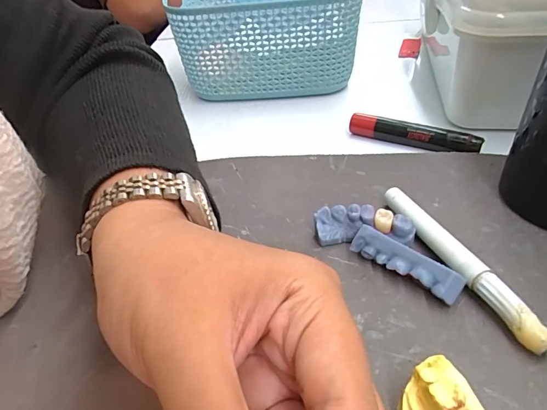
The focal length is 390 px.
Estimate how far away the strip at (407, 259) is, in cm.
18.6
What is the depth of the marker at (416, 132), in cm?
27.4
